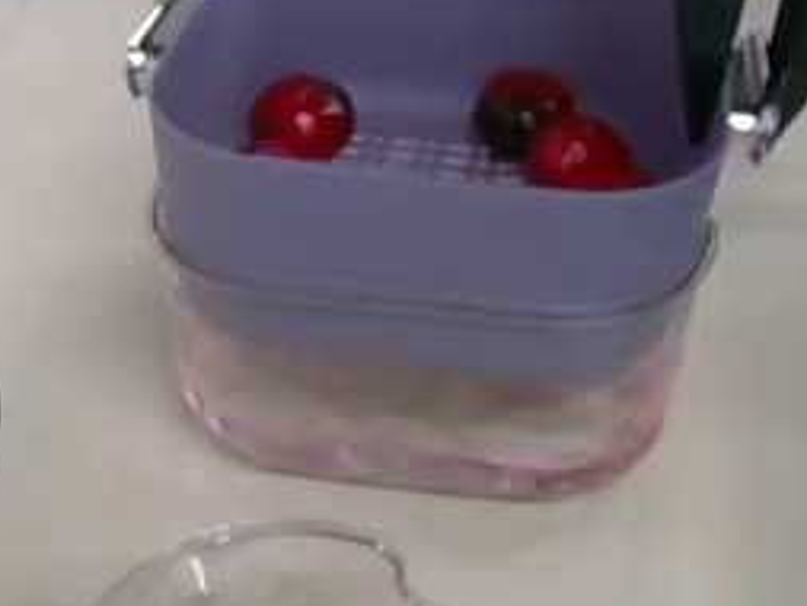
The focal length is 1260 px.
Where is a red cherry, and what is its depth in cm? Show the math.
Position in the image: (301, 110)
Edge pixels: (250, 116), (352, 116)
Size in the image = 352 − 250 = 102 px
Real size ≈ 3.2 cm
Depth = focal length × real size / size in the image = 1260 × 3.2 / 102 = 39.5 cm
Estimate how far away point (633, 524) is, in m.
0.34
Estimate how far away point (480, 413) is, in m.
0.33
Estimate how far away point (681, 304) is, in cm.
31.4
